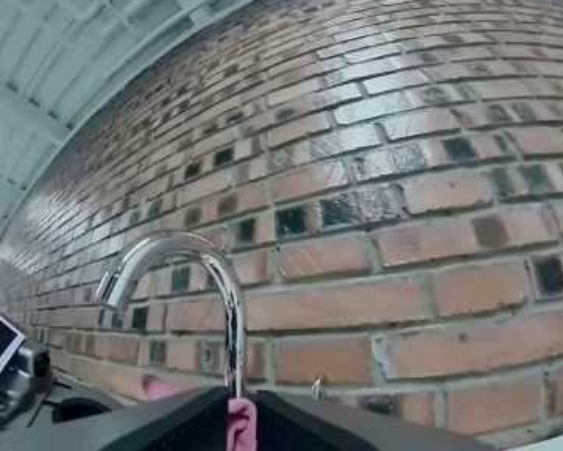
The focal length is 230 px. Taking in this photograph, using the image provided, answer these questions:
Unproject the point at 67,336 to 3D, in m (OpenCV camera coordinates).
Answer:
(-0.563, 0.272, 0.422)

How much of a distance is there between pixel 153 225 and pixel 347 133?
403mm

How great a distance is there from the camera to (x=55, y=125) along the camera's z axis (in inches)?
62.33

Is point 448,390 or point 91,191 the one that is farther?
point 91,191

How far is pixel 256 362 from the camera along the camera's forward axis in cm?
25.9

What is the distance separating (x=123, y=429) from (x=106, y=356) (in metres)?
0.471

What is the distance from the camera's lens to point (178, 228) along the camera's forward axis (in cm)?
41.8

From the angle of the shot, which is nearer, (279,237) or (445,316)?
(445,316)

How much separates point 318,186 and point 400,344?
0.230 meters

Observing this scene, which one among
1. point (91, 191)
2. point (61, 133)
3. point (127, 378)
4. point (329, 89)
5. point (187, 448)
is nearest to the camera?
point (187, 448)

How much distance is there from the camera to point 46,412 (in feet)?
0.244

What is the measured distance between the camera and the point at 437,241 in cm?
25.8

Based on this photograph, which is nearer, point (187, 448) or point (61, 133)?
point (187, 448)

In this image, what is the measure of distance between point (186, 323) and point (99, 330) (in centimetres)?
26.8

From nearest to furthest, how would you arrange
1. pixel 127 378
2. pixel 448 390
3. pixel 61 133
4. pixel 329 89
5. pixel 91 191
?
pixel 448 390 < pixel 127 378 < pixel 329 89 < pixel 91 191 < pixel 61 133

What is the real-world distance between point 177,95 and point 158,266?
2.029 ft

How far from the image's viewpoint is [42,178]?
4.635 feet

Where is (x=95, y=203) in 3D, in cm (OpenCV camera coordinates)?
(-59.1, -9.6, 63.2)

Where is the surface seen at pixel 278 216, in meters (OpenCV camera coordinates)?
(-0.004, -0.014, 0.349)

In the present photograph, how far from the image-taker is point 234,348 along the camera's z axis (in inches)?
7.89

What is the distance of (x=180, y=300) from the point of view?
34.2cm

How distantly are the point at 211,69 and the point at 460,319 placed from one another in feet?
2.901

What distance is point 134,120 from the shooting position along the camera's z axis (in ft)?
2.609
